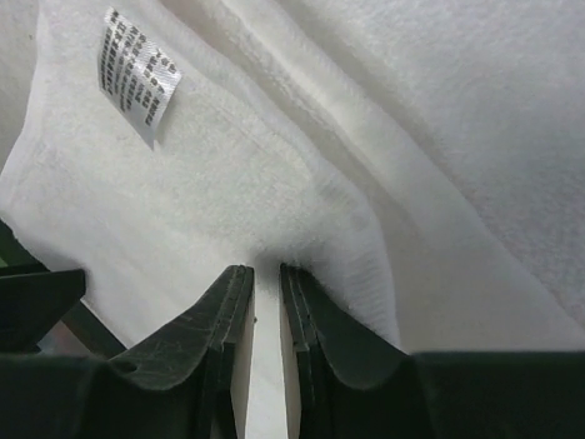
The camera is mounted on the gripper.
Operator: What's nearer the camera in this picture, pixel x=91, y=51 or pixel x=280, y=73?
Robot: Pixel x=280, y=73.
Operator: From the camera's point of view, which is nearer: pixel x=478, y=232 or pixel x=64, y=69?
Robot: Pixel x=478, y=232.
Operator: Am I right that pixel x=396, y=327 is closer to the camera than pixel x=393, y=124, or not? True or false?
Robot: False.
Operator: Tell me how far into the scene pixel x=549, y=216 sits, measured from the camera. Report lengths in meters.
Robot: 0.087 m.
